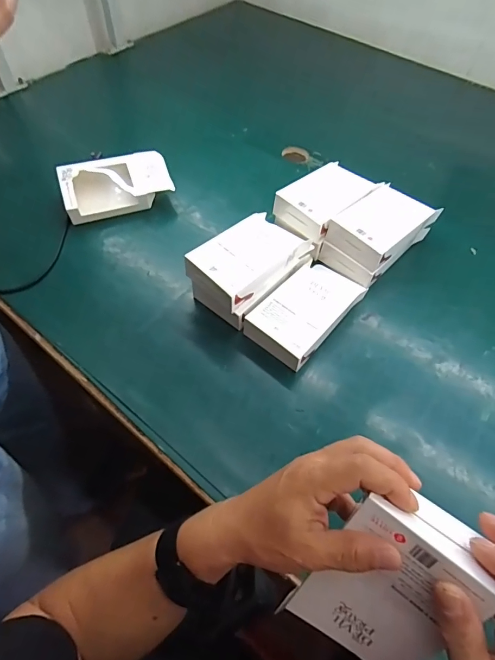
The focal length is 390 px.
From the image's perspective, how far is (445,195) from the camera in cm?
95.5

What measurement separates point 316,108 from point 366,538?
1.192 metres

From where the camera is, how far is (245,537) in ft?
0.911

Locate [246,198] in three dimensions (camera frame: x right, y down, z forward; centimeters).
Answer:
(-0.2, -25.3, 75.3)

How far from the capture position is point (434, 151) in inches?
40.54

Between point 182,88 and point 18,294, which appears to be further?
point 182,88

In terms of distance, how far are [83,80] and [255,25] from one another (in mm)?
488

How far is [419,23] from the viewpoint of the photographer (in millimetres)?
1015

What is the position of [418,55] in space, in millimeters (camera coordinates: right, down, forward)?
(465, -745, 1061)

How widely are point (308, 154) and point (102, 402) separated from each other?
0.638 m

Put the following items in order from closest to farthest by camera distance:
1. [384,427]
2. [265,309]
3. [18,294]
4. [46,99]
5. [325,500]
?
[325,500]
[384,427]
[265,309]
[18,294]
[46,99]

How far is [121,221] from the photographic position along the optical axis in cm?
68.5

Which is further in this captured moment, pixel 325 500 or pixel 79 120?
pixel 79 120

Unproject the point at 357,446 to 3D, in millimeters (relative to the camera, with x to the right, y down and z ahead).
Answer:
(85, 89, 300)

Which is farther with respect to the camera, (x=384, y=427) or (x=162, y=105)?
(x=162, y=105)

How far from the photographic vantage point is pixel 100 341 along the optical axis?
0.553 metres

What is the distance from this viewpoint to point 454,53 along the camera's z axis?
1.028 metres

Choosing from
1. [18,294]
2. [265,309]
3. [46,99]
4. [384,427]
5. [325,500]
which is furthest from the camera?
[46,99]

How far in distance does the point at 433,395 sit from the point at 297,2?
1594 mm

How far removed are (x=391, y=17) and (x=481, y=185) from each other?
1.760 feet

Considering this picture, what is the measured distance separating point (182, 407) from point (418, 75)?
3.641ft

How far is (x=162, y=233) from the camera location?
26.52 inches

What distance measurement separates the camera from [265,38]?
1.088 m
